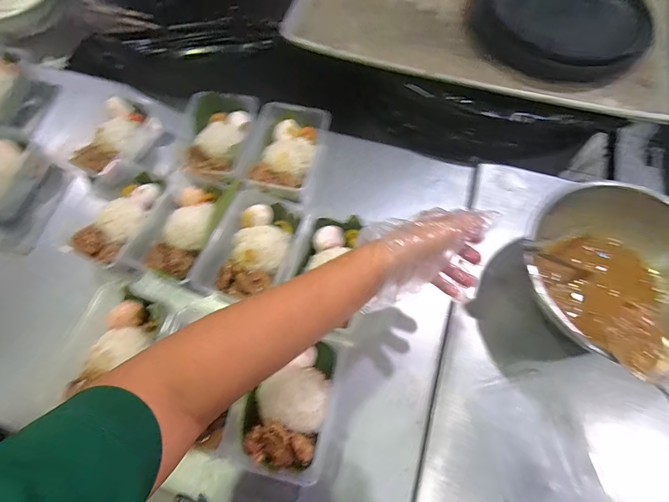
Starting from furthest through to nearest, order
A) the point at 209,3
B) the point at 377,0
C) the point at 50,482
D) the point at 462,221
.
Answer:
1. the point at 209,3
2. the point at 377,0
3. the point at 462,221
4. the point at 50,482

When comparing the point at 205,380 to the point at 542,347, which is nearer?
the point at 205,380

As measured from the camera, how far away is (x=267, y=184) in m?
0.584

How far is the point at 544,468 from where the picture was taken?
43.3 centimetres

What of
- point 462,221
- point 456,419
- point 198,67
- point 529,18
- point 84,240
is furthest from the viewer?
point 198,67

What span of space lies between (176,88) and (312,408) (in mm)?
667

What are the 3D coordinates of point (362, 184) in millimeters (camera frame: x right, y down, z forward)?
(50, -119, 635)

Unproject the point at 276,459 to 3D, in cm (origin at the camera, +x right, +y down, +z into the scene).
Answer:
(-6.9, 24.7, 42.1)

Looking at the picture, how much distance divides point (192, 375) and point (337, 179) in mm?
448

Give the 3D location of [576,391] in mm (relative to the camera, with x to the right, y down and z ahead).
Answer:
(312, 181, 457)

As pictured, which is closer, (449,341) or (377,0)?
(449,341)

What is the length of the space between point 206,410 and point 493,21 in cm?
70.1

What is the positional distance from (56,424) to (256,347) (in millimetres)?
124

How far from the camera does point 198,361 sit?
25.5 cm

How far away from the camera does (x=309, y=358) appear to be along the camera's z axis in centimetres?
47.2

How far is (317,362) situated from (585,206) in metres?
0.474

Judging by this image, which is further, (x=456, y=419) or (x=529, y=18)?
(x=529, y=18)

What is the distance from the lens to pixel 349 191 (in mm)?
628

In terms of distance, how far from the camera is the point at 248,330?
0.889 ft

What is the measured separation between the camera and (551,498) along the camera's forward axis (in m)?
0.423

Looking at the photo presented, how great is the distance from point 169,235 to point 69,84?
46.8 centimetres

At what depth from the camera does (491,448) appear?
1.474ft

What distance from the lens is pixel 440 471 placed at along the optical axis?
0.445m
